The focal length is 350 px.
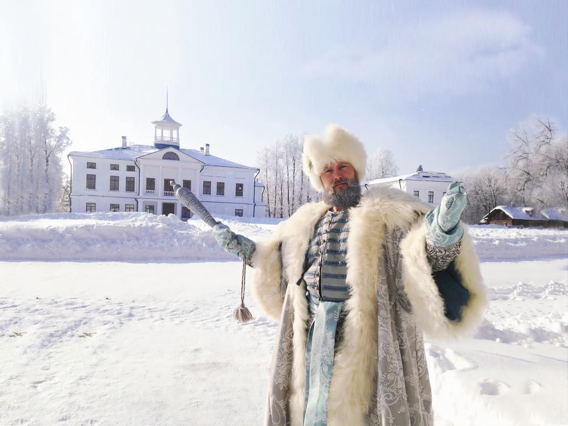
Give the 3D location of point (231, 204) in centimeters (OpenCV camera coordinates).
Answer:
(-517, -82, 3412)

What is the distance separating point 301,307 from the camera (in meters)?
2.30

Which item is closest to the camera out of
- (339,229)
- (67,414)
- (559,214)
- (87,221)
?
(339,229)

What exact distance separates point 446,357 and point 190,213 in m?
28.7

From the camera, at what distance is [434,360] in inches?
145

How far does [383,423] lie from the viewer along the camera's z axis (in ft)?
5.93

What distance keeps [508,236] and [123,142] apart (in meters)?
34.3

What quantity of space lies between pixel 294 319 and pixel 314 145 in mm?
1217

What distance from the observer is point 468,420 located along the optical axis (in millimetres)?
2842

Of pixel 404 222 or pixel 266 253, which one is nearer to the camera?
pixel 404 222

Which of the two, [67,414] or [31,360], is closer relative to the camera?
[67,414]

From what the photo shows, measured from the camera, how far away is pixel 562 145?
877 inches

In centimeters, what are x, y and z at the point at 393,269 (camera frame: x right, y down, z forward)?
(63, 33, 199)

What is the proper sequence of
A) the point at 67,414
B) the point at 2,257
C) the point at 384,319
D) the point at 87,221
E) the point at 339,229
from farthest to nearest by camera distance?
the point at 87,221 → the point at 2,257 → the point at 67,414 → the point at 339,229 → the point at 384,319

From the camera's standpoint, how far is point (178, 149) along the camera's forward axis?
107 feet

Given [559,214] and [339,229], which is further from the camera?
[559,214]

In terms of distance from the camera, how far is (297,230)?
8.18ft

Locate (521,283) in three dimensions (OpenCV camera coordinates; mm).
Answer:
(5777, 1726, 8406)

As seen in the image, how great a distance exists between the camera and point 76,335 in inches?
193

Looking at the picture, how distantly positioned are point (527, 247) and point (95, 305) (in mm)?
16727

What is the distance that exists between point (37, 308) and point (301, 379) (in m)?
5.85

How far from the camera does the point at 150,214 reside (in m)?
17.1

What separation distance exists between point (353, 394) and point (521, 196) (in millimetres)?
30694
